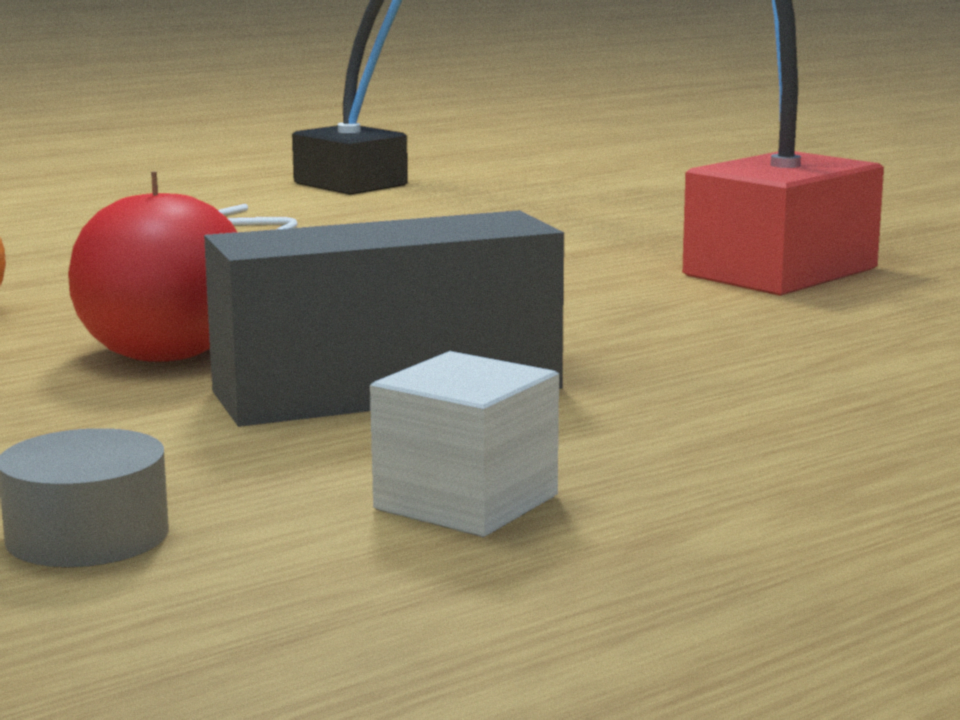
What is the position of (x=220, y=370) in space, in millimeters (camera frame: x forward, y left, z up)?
(658, 103, -4)

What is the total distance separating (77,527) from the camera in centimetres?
50.5

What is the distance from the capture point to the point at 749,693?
16.89 inches

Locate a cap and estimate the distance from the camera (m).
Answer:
(83, 497), 0.502 m

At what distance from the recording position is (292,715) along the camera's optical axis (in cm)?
41.9

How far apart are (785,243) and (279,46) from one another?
129.0 centimetres

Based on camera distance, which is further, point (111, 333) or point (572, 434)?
point (111, 333)

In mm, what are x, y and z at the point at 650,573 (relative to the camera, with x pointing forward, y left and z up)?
(502, -52, -65)

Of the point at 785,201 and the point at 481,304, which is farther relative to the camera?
the point at 785,201

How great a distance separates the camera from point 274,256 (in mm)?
623

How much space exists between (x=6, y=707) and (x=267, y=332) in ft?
0.763

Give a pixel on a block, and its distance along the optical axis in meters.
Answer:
(375,307), 0.643 meters

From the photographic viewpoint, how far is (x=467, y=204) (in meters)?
1.056

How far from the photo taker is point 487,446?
1.710ft

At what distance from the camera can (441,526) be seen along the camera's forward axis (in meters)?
0.538

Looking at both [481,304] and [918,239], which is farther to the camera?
[918,239]

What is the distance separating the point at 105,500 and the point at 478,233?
0.214 m

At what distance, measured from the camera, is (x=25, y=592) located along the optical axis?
49.1 cm

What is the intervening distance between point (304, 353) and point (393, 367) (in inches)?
1.45
